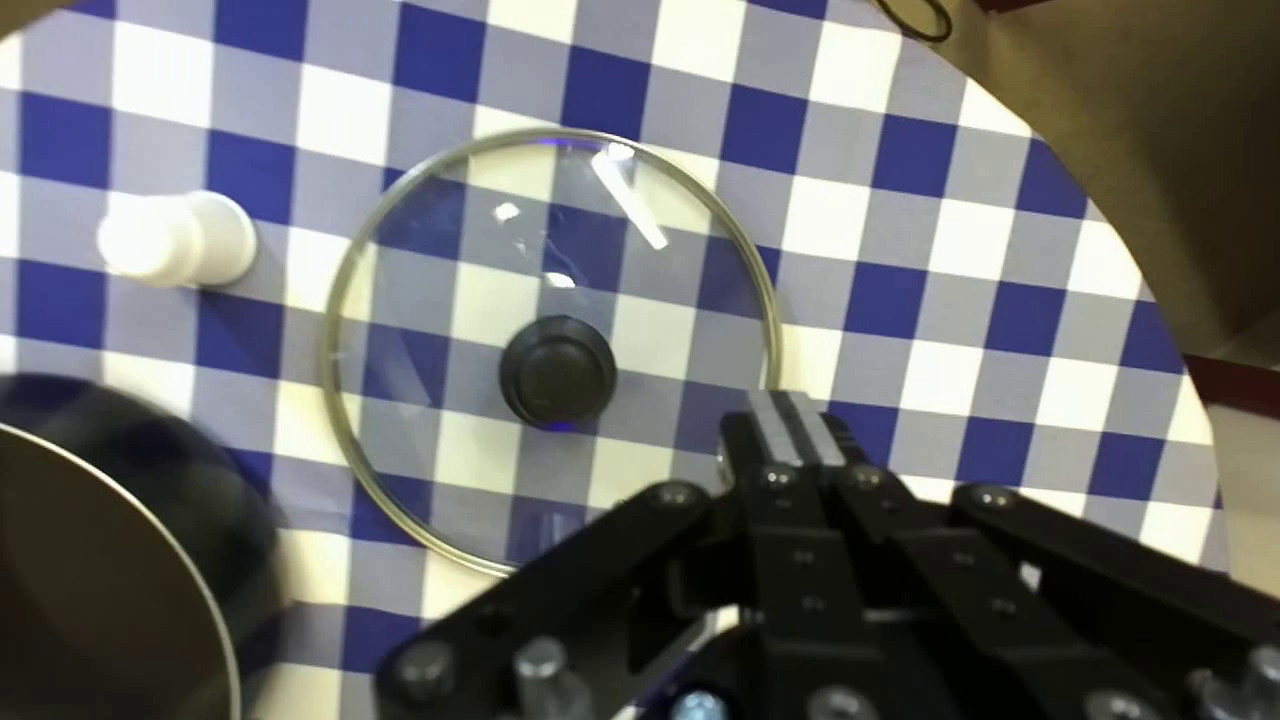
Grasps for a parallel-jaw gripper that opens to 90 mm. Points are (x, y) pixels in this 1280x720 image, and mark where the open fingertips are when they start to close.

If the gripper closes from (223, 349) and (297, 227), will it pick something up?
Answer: No

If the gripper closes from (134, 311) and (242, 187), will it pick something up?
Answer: Yes

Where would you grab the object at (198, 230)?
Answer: [[175, 174], [190, 306]]

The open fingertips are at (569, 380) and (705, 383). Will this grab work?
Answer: No

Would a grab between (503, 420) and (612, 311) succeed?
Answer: Yes

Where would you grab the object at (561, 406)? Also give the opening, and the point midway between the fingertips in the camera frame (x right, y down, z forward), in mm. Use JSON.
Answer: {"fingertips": [[482, 356], [633, 380]], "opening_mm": 80, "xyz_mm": [-43, 4, 387]}

